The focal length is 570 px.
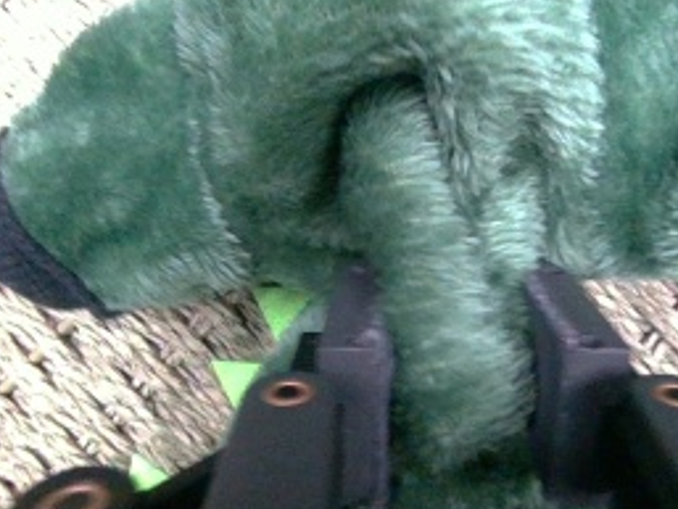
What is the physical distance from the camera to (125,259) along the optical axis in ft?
0.352

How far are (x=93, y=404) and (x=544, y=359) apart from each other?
11.6 centimetres

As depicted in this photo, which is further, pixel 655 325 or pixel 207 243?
pixel 655 325

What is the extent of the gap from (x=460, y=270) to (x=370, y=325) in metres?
0.016

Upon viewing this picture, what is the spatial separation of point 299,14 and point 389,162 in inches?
1.01

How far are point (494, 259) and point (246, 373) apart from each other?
0.077m

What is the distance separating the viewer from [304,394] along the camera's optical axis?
71 mm

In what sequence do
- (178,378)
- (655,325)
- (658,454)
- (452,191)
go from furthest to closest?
(178,378) > (655,325) > (452,191) > (658,454)

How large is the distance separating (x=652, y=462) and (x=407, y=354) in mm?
37

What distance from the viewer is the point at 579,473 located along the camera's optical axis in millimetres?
75

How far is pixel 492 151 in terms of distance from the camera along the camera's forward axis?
0.272ft

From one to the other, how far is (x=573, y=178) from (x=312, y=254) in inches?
1.79

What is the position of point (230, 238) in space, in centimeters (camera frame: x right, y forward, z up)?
(-1.8, 10.2, 0.3)

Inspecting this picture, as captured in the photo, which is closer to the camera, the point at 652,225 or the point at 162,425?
the point at 652,225

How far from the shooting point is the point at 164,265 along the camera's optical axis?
4.20 inches

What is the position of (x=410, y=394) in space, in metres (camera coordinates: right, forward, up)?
(0.011, 0.085, -0.021)

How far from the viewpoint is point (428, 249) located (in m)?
0.085

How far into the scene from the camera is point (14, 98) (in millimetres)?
158

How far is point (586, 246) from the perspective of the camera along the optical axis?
91 millimetres

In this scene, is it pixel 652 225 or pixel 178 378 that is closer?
pixel 652 225

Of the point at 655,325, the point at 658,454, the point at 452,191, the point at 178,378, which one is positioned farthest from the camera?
the point at 178,378

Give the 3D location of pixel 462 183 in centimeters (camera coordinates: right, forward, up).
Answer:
(1.9, 8.4, 1.1)

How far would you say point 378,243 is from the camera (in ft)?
0.291
